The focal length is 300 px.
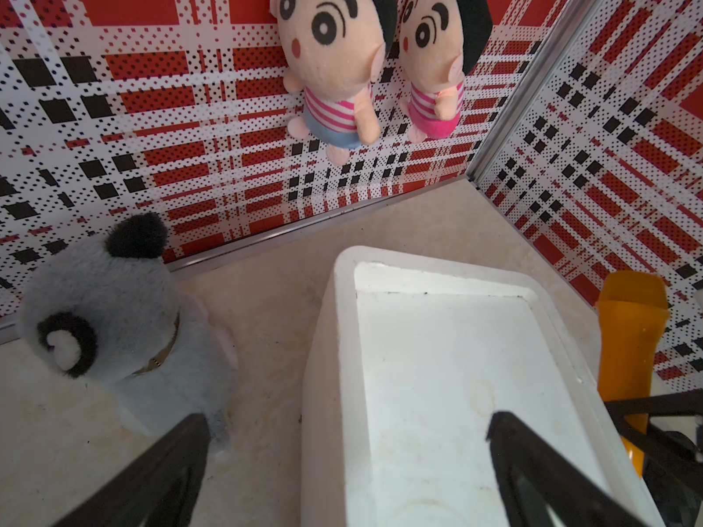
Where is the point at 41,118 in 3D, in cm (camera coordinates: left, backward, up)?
(29.4, -27.5, 12.9)

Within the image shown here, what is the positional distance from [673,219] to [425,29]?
54.8 centimetres

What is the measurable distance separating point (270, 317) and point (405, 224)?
13.20 inches

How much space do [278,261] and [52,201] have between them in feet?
0.956

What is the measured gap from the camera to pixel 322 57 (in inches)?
10.26

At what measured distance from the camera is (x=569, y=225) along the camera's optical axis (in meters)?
0.674

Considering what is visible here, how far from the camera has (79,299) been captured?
21.2 centimetres

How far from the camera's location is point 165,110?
328 millimetres

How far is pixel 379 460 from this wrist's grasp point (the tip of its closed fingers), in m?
0.093

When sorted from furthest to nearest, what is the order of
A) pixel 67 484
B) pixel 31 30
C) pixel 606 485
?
pixel 67 484 → pixel 31 30 → pixel 606 485

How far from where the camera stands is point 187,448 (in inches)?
3.28

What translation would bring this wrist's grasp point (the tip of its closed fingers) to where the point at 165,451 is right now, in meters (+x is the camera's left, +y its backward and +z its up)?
(0.046, 0.021, 0.005)

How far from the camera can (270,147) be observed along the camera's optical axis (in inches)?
17.54

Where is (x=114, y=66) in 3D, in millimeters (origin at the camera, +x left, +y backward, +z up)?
(224, -274, 174)

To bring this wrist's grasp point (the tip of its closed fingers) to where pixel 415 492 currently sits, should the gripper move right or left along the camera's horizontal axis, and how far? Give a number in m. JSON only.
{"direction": "right", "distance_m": 0.037}

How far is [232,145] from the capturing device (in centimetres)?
40.9

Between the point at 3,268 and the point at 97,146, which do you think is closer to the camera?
the point at 97,146

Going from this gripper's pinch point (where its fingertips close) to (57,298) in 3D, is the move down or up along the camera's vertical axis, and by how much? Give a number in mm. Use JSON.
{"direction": "up", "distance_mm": 26}

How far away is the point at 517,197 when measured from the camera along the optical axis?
2.472 feet

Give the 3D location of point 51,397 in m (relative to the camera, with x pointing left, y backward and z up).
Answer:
(0.362, -0.352, -0.151)

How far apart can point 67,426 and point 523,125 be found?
3.058ft

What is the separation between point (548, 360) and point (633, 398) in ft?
0.255

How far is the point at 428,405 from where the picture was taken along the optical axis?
0.634 feet

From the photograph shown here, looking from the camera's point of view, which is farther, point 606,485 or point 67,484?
point 67,484

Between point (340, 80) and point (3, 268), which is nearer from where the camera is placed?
point (340, 80)

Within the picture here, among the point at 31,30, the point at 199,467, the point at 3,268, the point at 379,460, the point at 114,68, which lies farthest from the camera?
the point at 3,268

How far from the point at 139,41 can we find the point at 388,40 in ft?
0.756
